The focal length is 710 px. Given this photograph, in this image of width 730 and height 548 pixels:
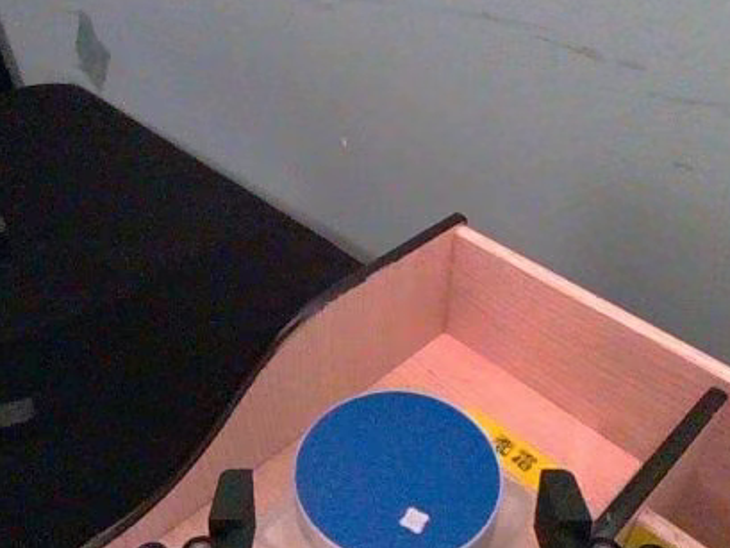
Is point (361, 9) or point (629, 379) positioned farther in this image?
point (361, 9)

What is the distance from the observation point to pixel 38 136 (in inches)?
24.03

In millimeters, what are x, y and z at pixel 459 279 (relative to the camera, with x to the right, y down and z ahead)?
(37, 2, 278)

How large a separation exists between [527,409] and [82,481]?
0.22m

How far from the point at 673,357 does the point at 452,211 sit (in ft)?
0.65

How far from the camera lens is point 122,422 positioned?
373 mm

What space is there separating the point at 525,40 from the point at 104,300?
0.30 metres

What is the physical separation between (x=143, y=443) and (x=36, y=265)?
0.596ft

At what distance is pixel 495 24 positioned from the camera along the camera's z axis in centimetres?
32.2

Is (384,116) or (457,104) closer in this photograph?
(457,104)

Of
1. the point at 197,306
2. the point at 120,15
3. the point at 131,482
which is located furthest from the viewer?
the point at 120,15

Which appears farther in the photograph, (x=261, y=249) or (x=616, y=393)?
(x=261, y=249)

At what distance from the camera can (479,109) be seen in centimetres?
35.2

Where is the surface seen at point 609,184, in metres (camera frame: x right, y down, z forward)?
(0.111, -0.040, 0.318)

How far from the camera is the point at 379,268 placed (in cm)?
24.5

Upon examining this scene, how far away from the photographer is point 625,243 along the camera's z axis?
326mm

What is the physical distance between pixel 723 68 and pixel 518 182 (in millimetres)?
115

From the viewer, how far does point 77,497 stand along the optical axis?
1.101 feet

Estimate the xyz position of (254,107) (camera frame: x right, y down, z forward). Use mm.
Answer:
(-79, -118, 499)

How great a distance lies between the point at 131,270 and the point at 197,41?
177 millimetres

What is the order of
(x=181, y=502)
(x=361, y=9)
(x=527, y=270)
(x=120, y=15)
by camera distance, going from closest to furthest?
(x=181, y=502)
(x=527, y=270)
(x=361, y=9)
(x=120, y=15)

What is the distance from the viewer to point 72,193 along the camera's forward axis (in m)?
0.54

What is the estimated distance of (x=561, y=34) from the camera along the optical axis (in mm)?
301
